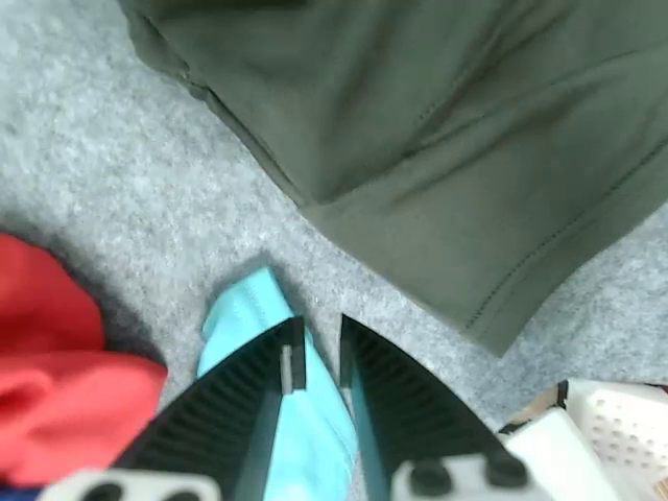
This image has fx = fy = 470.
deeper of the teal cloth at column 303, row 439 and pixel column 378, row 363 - The teal cloth at column 303, row 439
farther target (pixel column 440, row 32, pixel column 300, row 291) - Pixel column 300, row 291
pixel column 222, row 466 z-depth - 8 cm
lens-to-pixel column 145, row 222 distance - 17 cm
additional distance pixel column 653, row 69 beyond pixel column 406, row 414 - 7 cm
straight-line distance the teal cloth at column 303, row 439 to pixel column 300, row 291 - 6 cm
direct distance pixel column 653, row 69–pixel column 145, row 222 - 19 cm
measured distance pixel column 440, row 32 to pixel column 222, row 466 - 14 cm
